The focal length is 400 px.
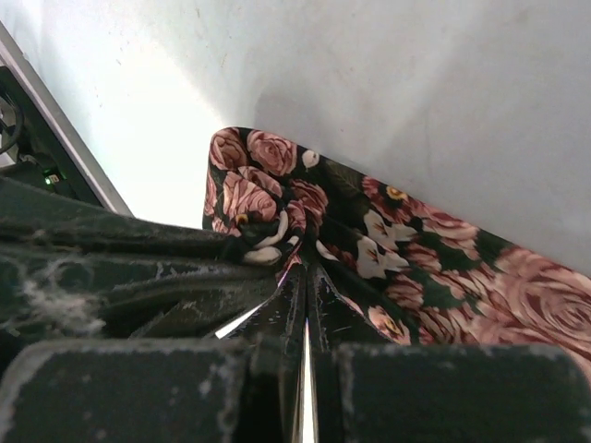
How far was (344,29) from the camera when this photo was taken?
0.113 m

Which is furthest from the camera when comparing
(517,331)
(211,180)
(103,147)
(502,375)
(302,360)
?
(103,147)

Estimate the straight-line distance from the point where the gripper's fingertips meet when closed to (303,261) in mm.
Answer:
9

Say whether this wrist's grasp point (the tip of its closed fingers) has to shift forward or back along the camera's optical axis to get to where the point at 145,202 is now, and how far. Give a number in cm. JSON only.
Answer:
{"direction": "forward", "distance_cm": 8.6}

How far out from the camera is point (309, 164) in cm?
13.7

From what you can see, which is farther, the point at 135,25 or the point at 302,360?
the point at 135,25

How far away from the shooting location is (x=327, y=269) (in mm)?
142

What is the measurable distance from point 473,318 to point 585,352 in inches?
1.10

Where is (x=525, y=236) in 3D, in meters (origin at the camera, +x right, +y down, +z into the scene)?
(0.061, 0.004, 0.102)

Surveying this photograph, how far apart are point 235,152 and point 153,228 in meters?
0.056

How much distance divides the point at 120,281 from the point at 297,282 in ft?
0.160

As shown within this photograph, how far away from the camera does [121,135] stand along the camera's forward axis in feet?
0.730

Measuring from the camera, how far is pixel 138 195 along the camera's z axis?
23.8cm

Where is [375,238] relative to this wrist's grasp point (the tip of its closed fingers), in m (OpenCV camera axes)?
(0.022, -0.012, -0.019)

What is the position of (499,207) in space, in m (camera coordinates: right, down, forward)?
(0.054, -0.004, 0.104)

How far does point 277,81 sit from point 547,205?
0.298ft

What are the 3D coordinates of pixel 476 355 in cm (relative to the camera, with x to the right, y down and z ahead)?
(1.5, 1.1, 3.2)

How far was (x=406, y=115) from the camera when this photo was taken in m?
0.111

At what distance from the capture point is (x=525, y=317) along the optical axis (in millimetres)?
106

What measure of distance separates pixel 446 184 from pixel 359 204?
0.094 feet

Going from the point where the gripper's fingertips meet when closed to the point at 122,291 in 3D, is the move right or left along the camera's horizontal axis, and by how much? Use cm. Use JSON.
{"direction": "left", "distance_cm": 4.2}

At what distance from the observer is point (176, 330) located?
4.40 inches

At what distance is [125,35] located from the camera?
0.184 metres

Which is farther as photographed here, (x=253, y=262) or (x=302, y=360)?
(x=253, y=262)

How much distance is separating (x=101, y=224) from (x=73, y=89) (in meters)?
0.184

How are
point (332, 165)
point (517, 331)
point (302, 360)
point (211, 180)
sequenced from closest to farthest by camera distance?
point (302, 360)
point (517, 331)
point (332, 165)
point (211, 180)

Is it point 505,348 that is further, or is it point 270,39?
point 270,39
